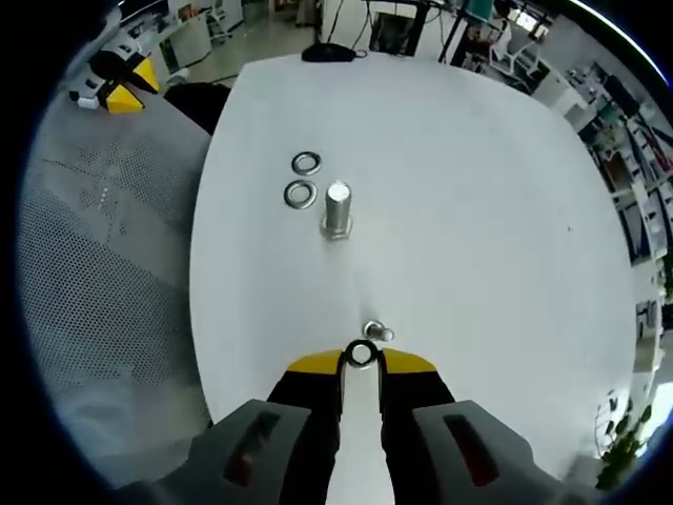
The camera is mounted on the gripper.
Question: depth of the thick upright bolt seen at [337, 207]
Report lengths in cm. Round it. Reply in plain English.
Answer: Measured from the camera, the thick upright bolt seen at [337, 207] is 17 cm away.

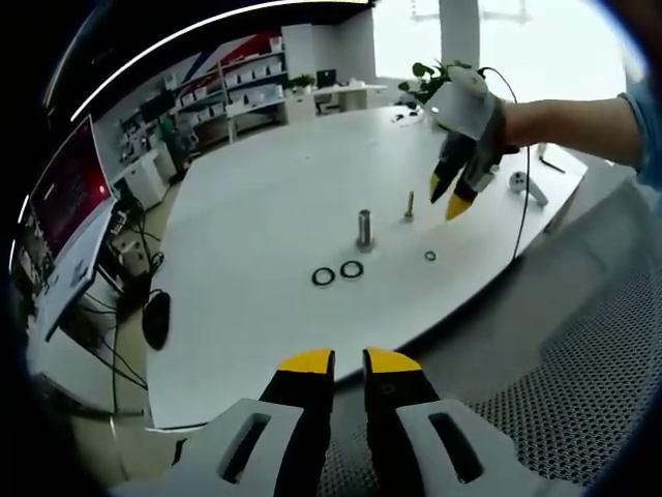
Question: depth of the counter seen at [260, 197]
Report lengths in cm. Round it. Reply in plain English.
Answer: Measured from the camera, the counter seen at [260, 197] is 50 cm away.

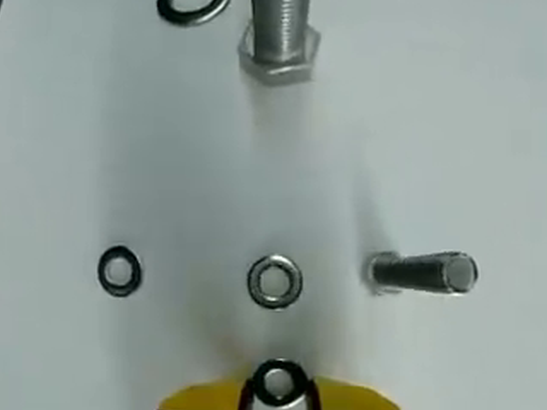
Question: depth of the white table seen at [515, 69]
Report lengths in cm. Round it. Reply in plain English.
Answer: Measured from the camera, the white table seen at [515, 69] is 15 cm away.

